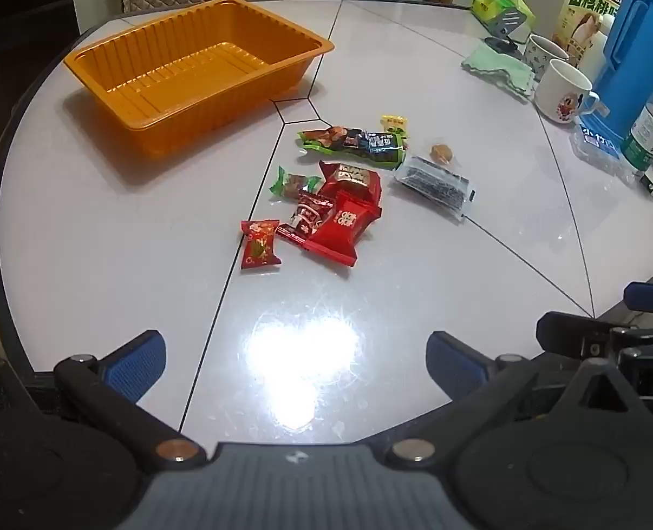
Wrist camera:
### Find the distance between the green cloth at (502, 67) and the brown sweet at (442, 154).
Straight line: 30.2 cm.

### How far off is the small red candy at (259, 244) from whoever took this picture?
I'd estimate 32.9 cm.

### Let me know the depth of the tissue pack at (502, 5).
Estimated at 66.4 cm.

